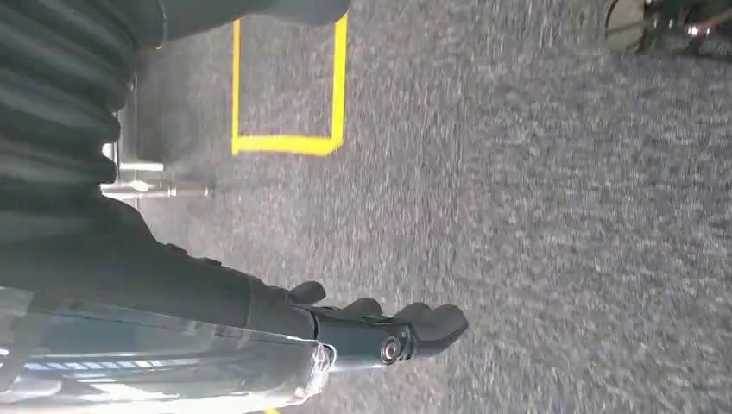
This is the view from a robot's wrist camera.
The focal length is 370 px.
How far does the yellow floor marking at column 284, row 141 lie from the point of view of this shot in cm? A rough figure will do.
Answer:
104 cm.
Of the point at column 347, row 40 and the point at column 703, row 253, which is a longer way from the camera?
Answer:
The point at column 347, row 40.
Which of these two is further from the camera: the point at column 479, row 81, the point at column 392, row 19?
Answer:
The point at column 392, row 19.
